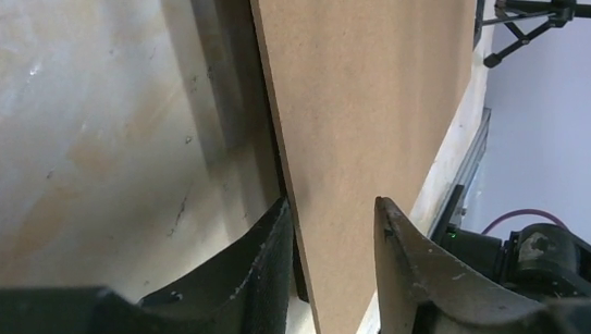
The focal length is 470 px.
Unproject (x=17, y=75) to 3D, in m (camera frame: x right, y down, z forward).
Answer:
(-0.050, -0.017, 0.088)

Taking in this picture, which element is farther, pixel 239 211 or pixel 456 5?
pixel 456 5

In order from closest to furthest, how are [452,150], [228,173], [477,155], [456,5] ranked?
[228,173] < [456,5] < [452,150] < [477,155]

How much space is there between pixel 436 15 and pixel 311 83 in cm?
16.4

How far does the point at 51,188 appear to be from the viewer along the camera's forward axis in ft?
0.326

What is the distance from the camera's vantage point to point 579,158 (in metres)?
0.703

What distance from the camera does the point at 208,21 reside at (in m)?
0.127

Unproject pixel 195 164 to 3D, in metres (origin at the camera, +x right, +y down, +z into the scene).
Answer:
(-0.028, -0.001, 0.136)

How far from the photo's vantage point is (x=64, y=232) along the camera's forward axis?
0.105 m

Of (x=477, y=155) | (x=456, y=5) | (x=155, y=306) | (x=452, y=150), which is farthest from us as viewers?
(x=477, y=155)

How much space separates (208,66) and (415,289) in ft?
0.277

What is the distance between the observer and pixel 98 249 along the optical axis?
113 mm

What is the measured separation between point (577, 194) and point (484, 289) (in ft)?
2.574

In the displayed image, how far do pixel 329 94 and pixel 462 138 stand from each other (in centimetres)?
42.9

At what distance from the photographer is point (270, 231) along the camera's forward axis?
0.113 metres

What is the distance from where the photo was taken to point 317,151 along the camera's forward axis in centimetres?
16.4

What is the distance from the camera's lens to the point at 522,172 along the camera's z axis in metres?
0.761

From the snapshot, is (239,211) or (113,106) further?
(239,211)

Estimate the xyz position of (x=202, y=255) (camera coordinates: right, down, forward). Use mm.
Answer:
(-28, 27, 150)

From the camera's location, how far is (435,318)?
6.0 cm

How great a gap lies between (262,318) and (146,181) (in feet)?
0.186

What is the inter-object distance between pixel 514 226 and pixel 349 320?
27.11 inches
